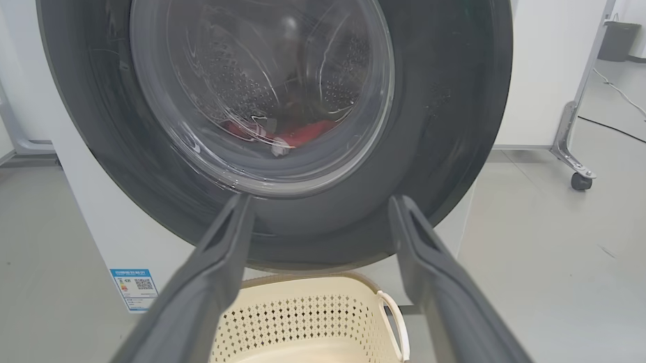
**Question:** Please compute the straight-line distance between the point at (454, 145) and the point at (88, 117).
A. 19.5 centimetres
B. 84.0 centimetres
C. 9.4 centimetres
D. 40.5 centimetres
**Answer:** D

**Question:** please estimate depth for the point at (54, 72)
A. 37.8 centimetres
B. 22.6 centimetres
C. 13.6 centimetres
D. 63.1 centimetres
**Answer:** A

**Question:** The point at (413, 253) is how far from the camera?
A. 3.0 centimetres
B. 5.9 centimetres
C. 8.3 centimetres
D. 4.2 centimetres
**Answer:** C

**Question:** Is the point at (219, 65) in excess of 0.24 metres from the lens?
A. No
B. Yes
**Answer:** B

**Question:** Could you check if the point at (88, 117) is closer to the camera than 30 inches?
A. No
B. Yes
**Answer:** B

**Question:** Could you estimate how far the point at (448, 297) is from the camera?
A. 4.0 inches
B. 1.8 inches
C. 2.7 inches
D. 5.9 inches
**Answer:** C

